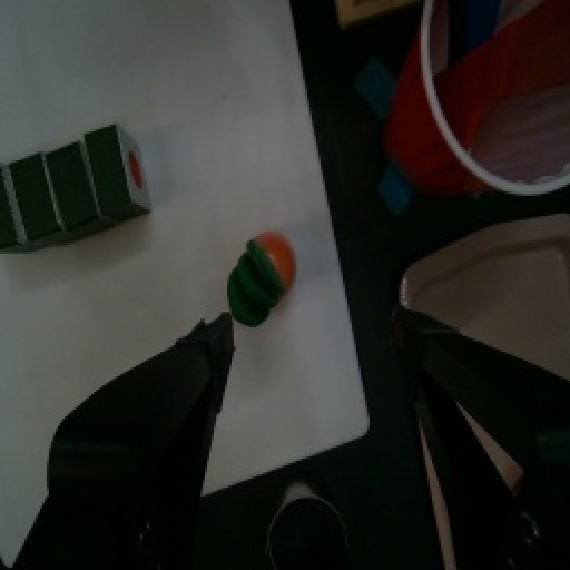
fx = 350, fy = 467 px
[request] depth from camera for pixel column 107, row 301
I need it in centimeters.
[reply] 24.1 centimeters
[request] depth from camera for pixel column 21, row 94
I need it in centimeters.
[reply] 23.4 centimeters
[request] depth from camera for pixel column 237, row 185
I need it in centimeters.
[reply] 24.7 centimeters
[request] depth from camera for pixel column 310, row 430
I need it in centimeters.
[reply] 25.5 centimeters
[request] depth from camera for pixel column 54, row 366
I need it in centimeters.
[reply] 23.9 centimeters
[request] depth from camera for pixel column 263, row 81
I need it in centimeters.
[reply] 24.9 centimeters
